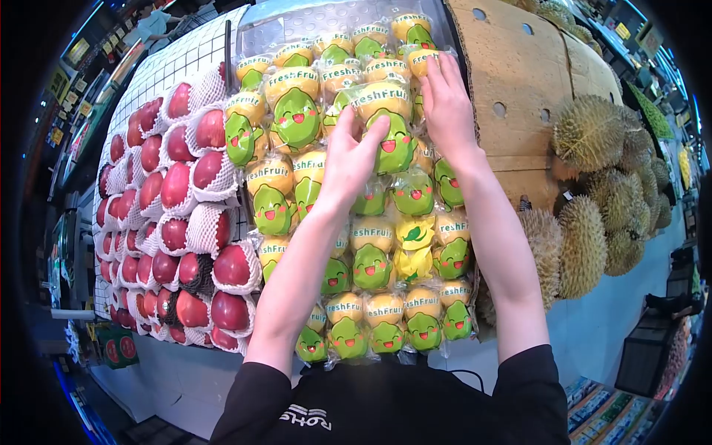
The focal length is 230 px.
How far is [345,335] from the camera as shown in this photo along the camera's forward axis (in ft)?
1.194

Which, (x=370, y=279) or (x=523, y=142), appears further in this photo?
(x=523, y=142)

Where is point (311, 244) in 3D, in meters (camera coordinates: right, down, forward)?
(-0.063, 0.020, 0.255)

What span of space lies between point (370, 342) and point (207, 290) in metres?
0.329

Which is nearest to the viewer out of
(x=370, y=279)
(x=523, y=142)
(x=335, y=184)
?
(x=335, y=184)

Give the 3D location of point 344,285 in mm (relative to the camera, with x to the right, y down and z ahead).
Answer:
(-38, 100, 383)

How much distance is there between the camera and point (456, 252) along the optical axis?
1.185ft

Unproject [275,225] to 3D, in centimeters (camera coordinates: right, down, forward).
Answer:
(-14.1, -0.2, 33.6)

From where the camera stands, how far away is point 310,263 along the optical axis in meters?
0.263

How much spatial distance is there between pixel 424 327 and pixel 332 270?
19.2 cm

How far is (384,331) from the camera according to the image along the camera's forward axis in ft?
1.203

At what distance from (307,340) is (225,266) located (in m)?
0.201

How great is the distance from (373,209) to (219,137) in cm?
30.2

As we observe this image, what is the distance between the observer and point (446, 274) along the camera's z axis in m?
0.376

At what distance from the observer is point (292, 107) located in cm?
28.4

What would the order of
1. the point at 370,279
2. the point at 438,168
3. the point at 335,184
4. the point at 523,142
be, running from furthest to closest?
the point at 523,142, the point at 370,279, the point at 438,168, the point at 335,184

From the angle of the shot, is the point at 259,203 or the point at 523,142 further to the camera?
the point at 523,142

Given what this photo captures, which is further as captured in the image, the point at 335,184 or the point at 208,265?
the point at 208,265

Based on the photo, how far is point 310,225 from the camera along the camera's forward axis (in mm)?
251

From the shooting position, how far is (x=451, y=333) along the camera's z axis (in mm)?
372

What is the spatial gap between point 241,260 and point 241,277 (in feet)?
0.100

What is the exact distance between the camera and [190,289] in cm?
33.6

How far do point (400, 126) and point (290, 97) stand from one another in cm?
16.5
